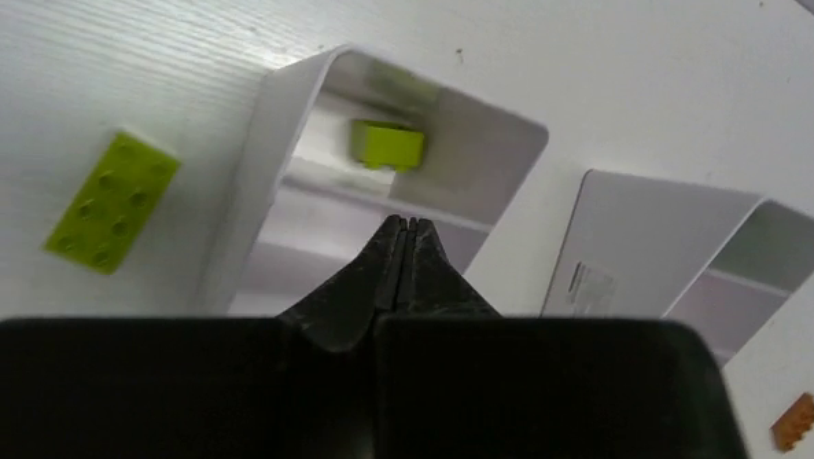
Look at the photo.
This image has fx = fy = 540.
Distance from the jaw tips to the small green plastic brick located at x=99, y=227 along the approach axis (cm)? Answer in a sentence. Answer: The gripper's remaining advance to be level with the small green plastic brick located at x=99, y=227 is 5.6cm.
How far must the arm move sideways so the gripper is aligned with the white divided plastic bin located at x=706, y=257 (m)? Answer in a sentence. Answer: With respect to the gripper tips, the lateral displacement of the white divided plastic bin located at x=706, y=257 is 0.158m right.
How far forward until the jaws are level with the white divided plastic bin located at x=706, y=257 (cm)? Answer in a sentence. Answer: Projected onto the approach axis, the distance from the fingertips to the white divided plastic bin located at x=706, y=257 comes to 6.9cm.
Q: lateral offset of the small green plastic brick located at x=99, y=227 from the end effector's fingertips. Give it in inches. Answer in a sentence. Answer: The side-to-side move that centers the gripper on the small green plastic brick located at x=99, y=227 is 5.9in left.
